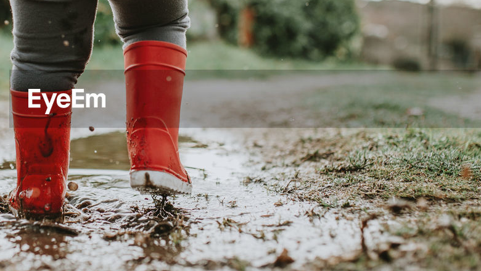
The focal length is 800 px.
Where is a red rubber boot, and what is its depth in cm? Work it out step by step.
Pixel: (155, 116)
Opposite edges: (152, 40), (158, 192)
Span in pixels = √((158 − 152)² + (192 − 40)²) = 152 px
Physical span ≈ 18.8 cm
Depth = focal length × physical span / span in pixels = 800 × 18.8 / 152 = 98.9 cm
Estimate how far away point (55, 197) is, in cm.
95.2
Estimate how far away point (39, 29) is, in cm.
95.2
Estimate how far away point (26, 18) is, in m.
0.95
